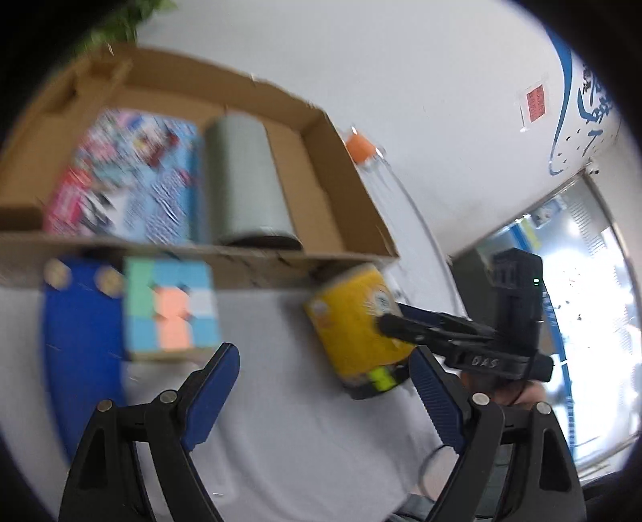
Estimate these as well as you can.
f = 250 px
How far is the spot at pixel x=417, y=213 from where the picture was taken?
The spot at pixel x=417, y=213 sits about 0.697 metres away.

From the spot at pixel x=369, y=357, how far is the spot at pixel x=417, y=213?
That's roughly 0.621 metres.

If I'm looking through this camera, how far away is the spot at pixel x=131, y=325?
0.098 metres or so.

From the camera, how far is the spot at pixel x=232, y=368?
Approximately 0.104 metres.

